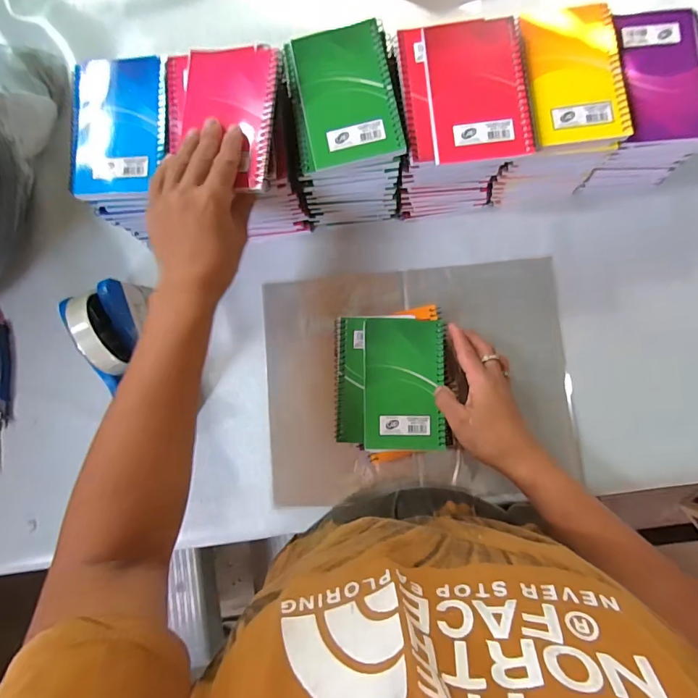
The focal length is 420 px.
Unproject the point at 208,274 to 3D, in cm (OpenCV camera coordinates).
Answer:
(-11.0, -5.8, 32.6)

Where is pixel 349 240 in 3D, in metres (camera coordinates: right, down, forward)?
(0.000, -0.128, 0.492)

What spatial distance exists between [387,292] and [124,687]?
0.40 m

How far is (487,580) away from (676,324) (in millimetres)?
380

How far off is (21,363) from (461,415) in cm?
50.3

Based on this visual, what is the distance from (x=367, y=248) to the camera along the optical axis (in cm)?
49.0

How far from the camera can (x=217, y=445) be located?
18.50 inches

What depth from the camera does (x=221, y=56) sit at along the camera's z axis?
368 millimetres

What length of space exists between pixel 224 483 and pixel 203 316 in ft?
0.73

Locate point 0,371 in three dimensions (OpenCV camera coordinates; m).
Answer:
(-0.406, 0.027, 0.487)

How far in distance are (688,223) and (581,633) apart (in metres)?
0.45

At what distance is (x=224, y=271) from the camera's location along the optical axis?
33.8 centimetres

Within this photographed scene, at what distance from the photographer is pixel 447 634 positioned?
0.693 feet

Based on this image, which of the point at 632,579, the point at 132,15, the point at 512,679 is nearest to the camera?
the point at 512,679

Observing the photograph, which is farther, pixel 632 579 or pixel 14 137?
pixel 14 137

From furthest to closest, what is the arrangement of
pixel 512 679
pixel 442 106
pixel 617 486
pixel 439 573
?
pixel 617 486
pixel 442 106
pixel 439 573
pixel 512 679

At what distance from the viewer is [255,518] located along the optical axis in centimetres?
45.1

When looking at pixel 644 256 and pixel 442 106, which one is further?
pixel 644 256

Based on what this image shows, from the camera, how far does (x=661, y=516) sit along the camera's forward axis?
1.05 m

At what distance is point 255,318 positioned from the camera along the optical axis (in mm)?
489

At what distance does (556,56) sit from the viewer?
373 millimetres

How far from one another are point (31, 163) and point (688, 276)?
761 mm

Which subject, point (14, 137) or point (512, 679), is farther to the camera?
point (14, 137)
